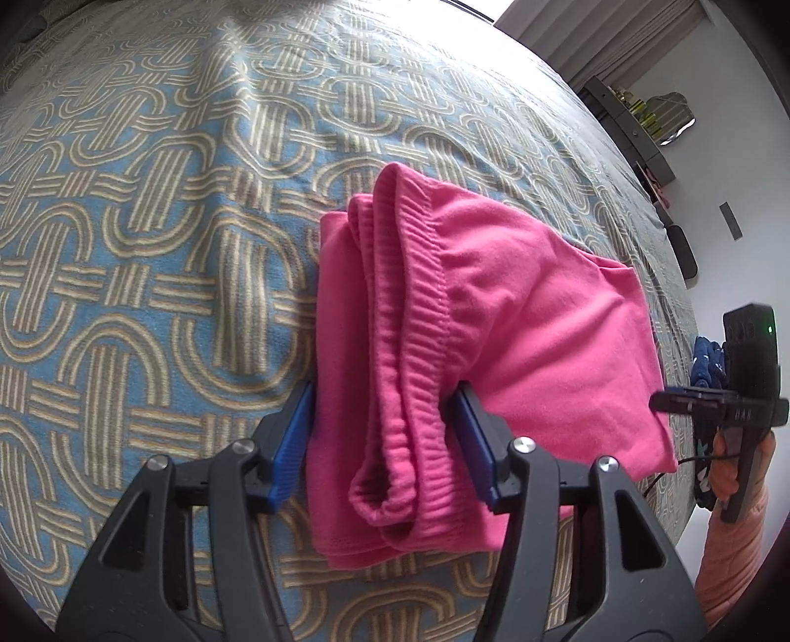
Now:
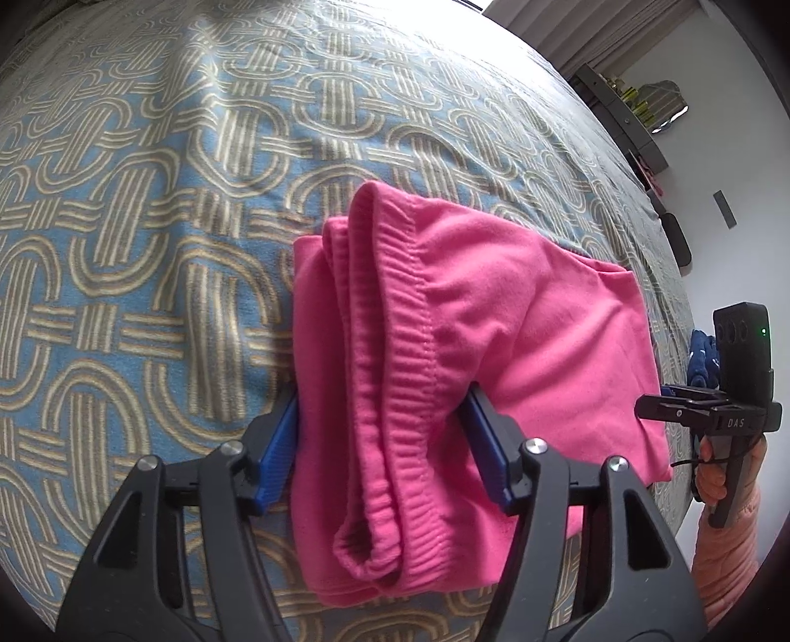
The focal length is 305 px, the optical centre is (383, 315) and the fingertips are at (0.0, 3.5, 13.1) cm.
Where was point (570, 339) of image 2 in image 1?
[573, 320]
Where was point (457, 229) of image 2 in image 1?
[468, 210]
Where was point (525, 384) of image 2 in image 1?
[532, 355]
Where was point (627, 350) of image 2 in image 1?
[628, 338]
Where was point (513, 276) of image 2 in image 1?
[519, 253]
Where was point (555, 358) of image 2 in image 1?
[559, 335]
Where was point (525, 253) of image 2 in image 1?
[529, 236]
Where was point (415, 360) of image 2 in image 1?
[431, 311]
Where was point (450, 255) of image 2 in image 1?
[462, 230]
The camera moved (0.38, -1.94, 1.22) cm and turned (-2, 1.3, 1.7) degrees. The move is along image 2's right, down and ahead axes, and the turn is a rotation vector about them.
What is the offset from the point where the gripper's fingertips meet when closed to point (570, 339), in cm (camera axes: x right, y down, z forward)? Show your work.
In image 1: (573, 320)
Lens distortion: too large to triangulate
Estimated depth ≈ 14.4 cm
Right of the camera ≈ 10.3 cm
Down from the camera ≈ 1.3 cm
From the fingertips = (right, down, depth) − fingertips = (10.3, 1.3, 14.4) − (0.0, 3.5, 13.1) = (10.3, -2.2, 1.3) cm
Between the fingers? no
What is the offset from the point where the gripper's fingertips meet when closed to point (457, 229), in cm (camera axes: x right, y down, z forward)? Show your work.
In image 1: (468, 210)
Lens distortion: too large to triangulate
Estimated depth ≈ 12.0 cm
Right of the camera ≈ 3.0 cm
Down from the camera ≈ -3.6 cm
From the fingertips = (right, down, depth) − fingertips = (3.0, -3.6, 12.0) − (0.0, 3.5, 13.1) = (3.0, -7.1, -1.1) cm
Between the fingers? no
